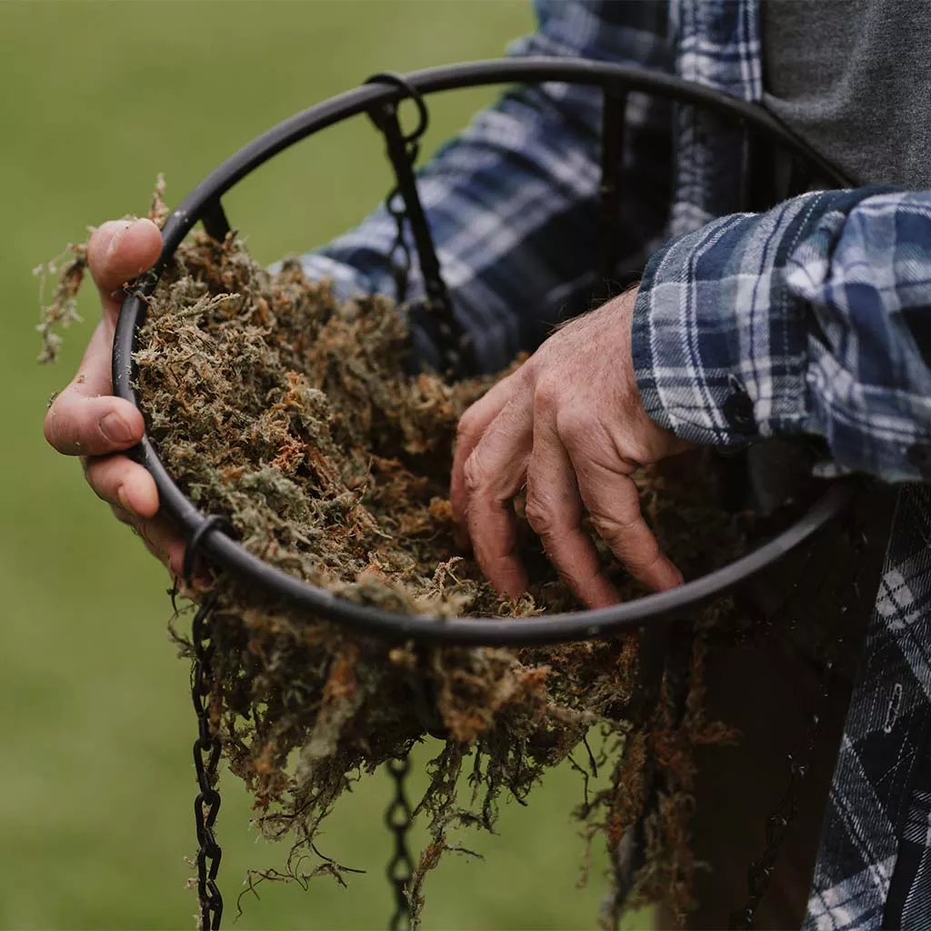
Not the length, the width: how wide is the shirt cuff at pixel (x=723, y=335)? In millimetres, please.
73 millimetres
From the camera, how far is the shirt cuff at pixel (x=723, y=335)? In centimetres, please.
66.6 centimetres
